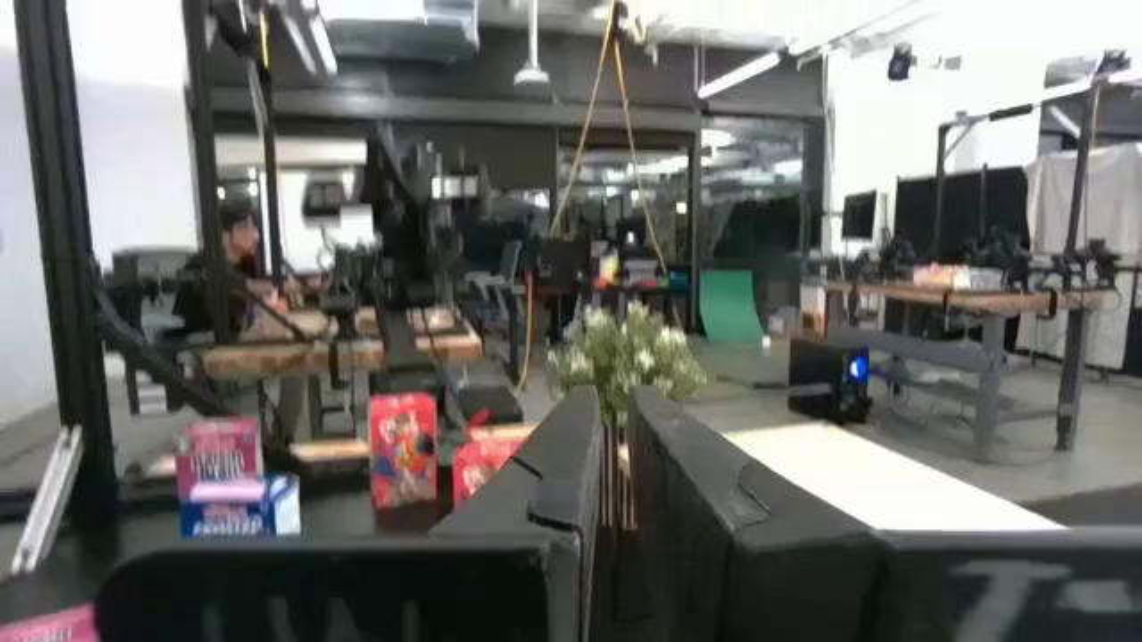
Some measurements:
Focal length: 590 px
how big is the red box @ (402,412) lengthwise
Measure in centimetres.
12.9cm
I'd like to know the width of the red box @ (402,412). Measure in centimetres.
7.4cm
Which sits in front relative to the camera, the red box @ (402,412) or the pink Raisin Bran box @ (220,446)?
the pink Raisin Bran box
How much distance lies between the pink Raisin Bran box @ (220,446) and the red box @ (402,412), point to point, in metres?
0.190m
